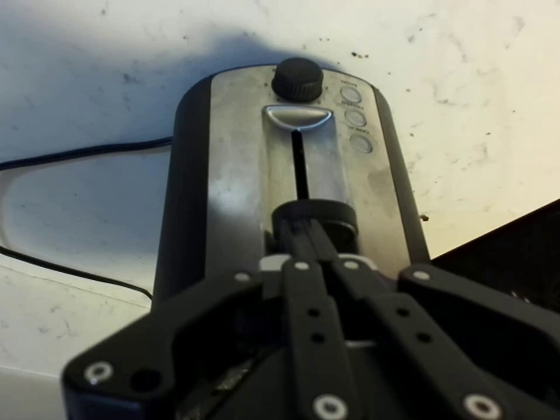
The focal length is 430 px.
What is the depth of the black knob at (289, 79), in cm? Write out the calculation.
True size ≈ 2.7 cm
Endpoints: (272, 79), (322, 79)
Size in pixels = 322 - 272 = 50 px
Distance from the camera = focal length * true size / size in pixels = 430 * 2.7 / 50 = 23.2 cm
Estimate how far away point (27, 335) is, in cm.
48.3
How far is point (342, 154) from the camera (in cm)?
22.1
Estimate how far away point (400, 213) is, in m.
0.209
